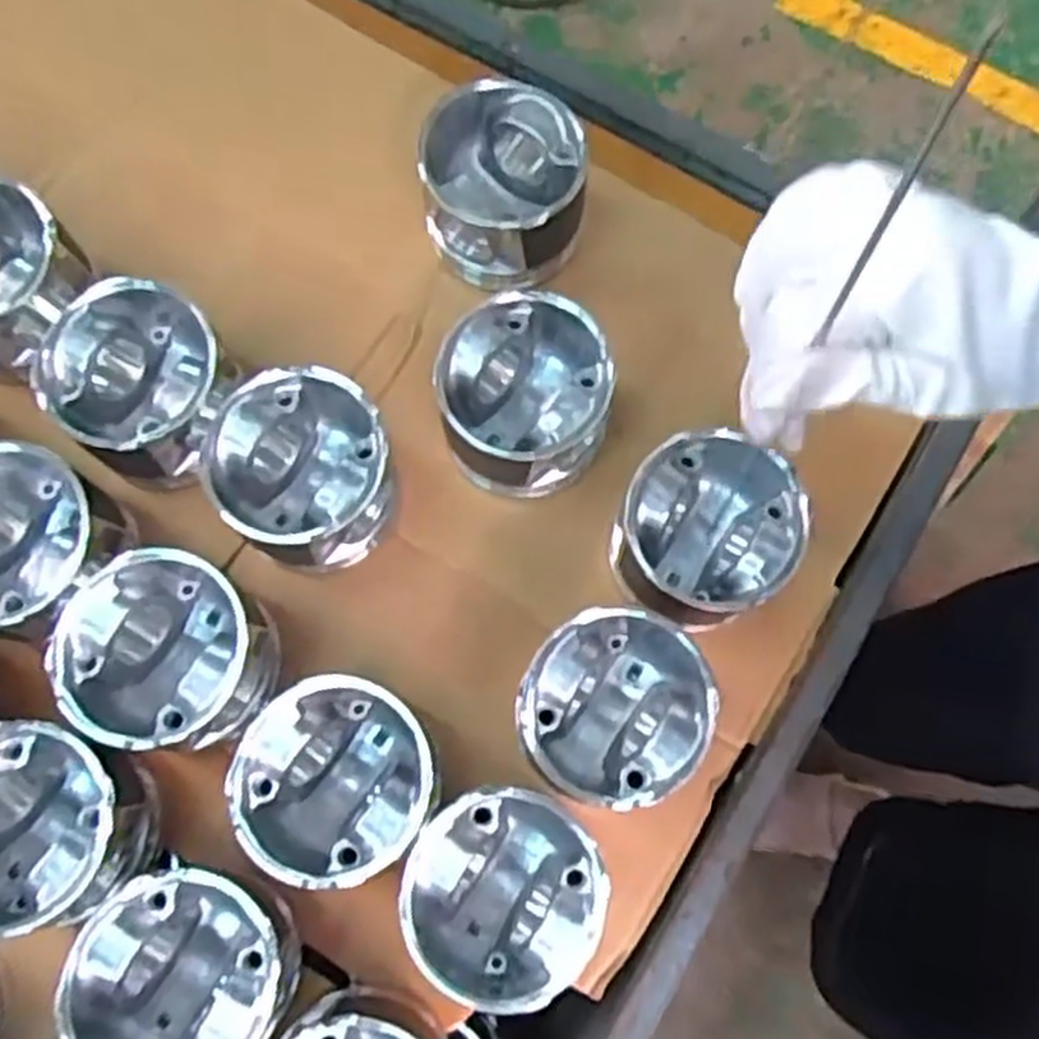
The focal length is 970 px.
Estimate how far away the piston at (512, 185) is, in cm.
56.7
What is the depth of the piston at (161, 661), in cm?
50.1
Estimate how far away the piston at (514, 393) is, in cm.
54.4
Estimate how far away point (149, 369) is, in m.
0.499
